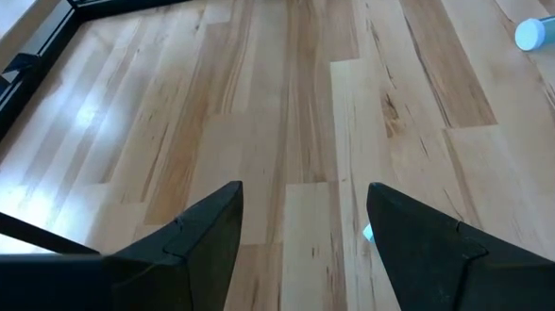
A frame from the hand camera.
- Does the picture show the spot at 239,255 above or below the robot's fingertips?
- below
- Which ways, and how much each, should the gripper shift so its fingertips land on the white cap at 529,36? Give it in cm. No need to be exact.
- 21 cm to the right, 5 cm up and 19 cm forward
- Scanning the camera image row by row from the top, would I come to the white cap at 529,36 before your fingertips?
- yes
